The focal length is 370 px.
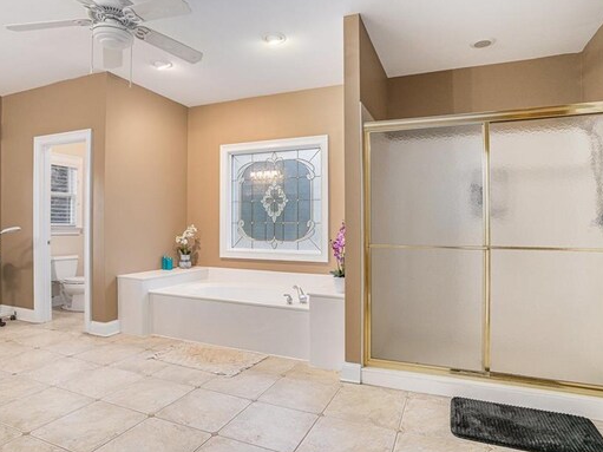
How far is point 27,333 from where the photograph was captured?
3791 mm

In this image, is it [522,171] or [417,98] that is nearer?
[522,171]

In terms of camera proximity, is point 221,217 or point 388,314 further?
point 221,217

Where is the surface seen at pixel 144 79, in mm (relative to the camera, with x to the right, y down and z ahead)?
(-1668, -1552, 3929)

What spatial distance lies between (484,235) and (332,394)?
1.47 meters

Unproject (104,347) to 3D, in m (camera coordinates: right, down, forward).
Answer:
(-1.81, 1.12, 3.40)

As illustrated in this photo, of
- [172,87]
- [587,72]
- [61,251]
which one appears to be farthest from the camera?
[61,251]

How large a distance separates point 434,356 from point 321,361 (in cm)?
86

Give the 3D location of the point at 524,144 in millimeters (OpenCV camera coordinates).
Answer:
(1420, -519, 2404)

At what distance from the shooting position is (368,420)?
7.17 ft

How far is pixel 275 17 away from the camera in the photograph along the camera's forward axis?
2.76 metres

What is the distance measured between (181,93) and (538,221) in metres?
3.84

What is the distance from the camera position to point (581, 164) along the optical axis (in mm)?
2300

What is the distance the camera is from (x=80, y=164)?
5.64m

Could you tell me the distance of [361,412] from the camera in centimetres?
228

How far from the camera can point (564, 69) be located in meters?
3.36

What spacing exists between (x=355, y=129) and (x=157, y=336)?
280 centimetres

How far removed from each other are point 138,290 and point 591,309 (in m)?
3.70

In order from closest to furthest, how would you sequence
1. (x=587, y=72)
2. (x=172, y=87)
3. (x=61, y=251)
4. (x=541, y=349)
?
1. (x=541, y=349)
2. (x=587, y=72)
3. (x=172, y=87)
4. (x=61, y=251)

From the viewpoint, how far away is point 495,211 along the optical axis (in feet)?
8.12

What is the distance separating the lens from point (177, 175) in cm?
469

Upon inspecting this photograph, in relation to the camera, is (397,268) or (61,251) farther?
(61,251)

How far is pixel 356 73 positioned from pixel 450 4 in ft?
2.54
